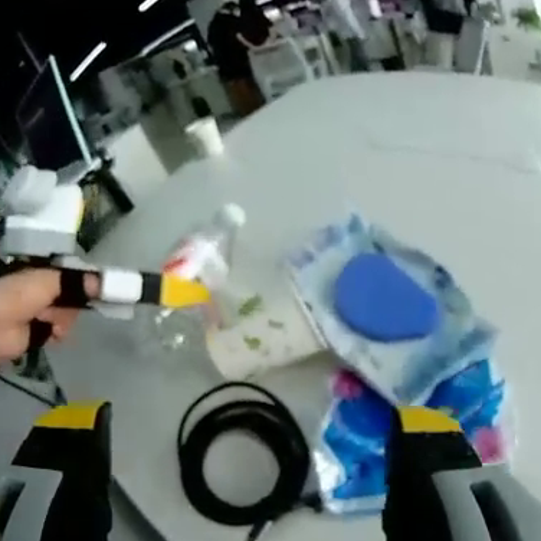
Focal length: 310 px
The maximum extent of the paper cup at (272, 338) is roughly 79 mm.
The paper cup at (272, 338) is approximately 45 mm in width.
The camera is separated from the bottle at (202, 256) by 290 mm.
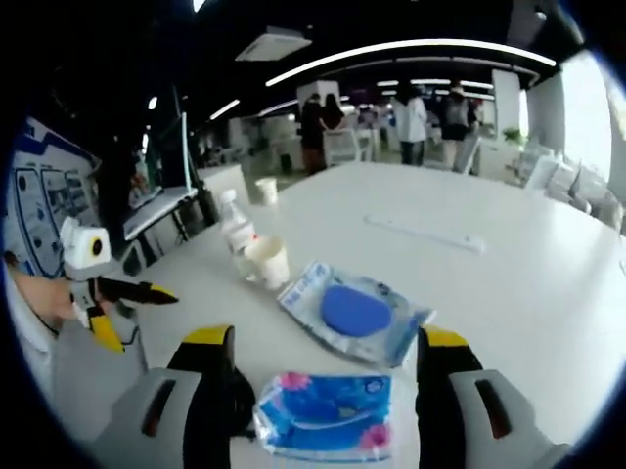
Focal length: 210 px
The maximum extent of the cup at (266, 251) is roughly 93 mm.
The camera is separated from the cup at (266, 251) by 334 mm.
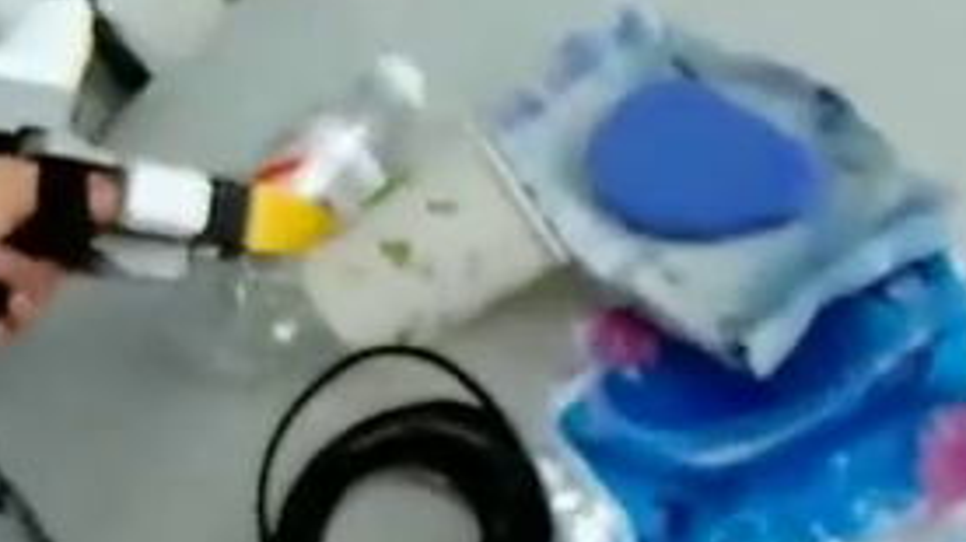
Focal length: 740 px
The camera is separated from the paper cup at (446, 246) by 247 mm.
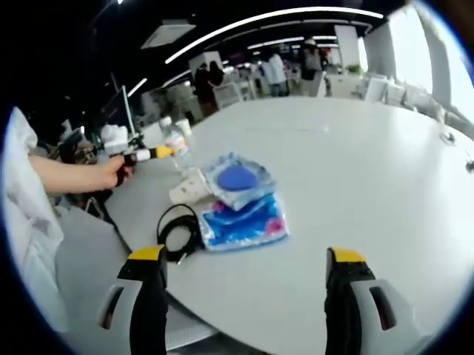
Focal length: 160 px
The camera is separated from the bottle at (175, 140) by 397 mm.
